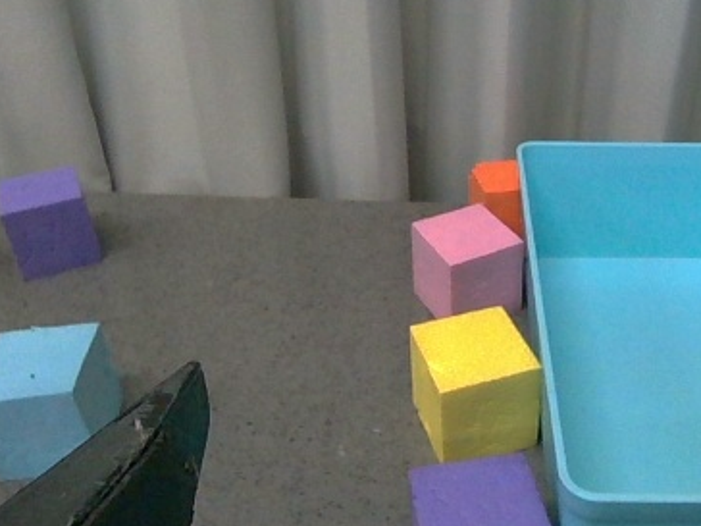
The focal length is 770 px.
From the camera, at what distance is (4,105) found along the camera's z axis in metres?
0.705

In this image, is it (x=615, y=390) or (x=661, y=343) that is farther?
(x=661, y=343)

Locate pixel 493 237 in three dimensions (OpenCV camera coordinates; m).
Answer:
(0.101, -0.018, 0.530)

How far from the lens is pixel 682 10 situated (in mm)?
576

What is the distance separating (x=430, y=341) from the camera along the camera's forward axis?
44.1 cm

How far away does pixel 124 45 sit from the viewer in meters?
0.685

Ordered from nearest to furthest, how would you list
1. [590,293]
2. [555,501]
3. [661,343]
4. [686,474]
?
[555,501] → [686,474] → [661,343] → [590,293]

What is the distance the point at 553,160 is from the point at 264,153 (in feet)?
0.917

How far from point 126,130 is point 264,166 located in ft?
0.435

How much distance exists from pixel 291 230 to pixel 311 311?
11.7cm

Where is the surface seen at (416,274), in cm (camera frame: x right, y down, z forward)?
(5.0, 0.8, 57.3)

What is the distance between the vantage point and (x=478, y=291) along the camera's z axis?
0.529 m

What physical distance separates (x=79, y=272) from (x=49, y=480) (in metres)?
0.594

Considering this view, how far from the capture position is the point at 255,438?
0.479 metres

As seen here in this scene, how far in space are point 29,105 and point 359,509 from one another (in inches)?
19.01

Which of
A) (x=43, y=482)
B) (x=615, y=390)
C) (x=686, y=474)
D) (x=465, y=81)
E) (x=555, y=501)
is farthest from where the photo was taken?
(x=465, y=81)

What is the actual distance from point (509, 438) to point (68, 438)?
247 millimetres

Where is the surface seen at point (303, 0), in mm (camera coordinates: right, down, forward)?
(-40, -226, 657)

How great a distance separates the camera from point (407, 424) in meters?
0.477

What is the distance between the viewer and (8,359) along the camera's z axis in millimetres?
462

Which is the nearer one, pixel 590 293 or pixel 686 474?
pixel 686 474

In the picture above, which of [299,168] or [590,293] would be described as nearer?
[590,293]

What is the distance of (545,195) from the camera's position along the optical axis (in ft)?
1.908
